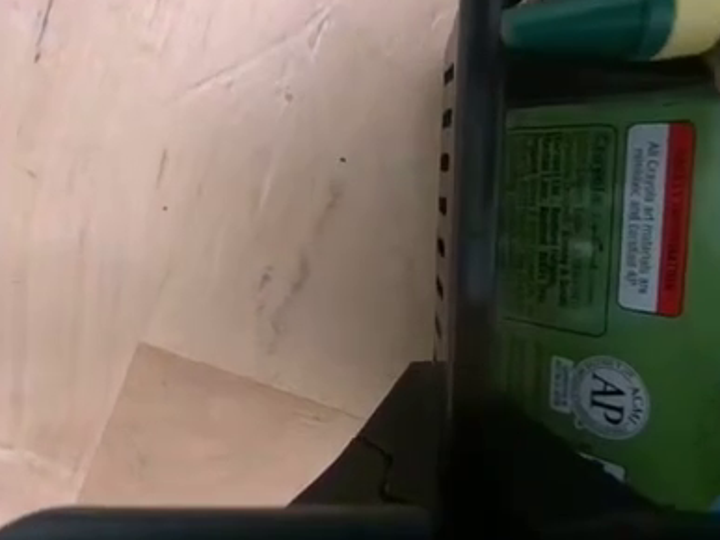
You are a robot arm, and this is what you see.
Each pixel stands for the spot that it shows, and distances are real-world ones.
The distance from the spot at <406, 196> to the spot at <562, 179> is 3.5 cm.
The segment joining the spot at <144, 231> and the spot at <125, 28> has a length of 3.3 cm.
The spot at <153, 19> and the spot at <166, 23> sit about 0.2 cm from each other.
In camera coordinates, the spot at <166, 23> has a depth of 10.1 cm.
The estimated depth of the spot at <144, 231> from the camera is 10.6 cm.
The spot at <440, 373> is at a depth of 9.7 cm.
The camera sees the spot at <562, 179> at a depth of 8.4 cm.
